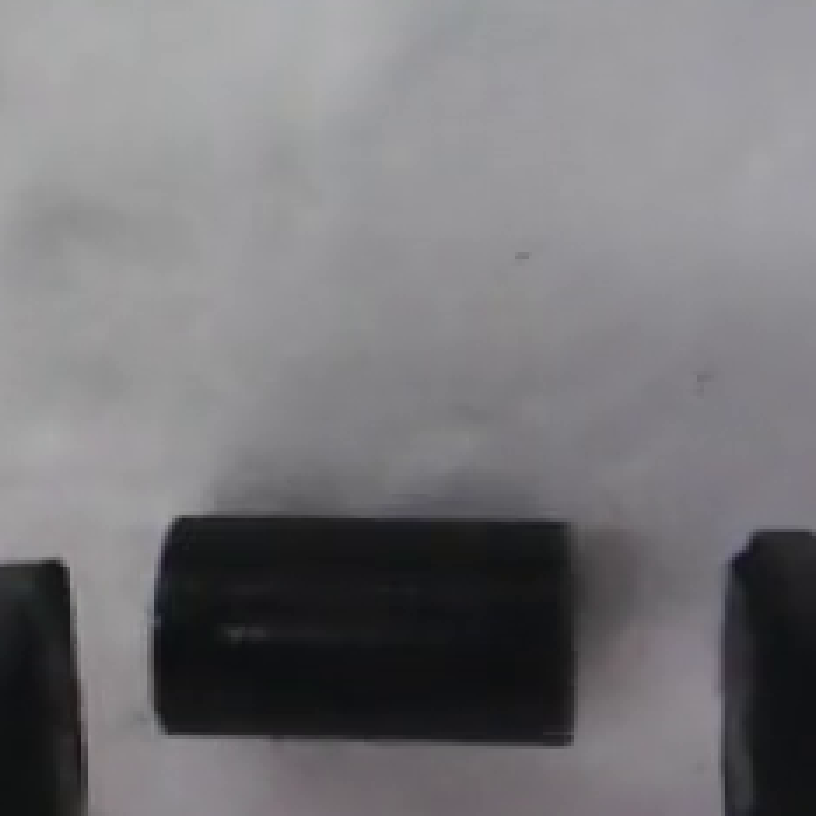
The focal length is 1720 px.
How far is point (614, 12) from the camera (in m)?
0.143
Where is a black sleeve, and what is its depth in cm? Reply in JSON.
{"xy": [365, 625], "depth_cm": 13.7}
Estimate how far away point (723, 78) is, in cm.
14.3
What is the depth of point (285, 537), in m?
0.143
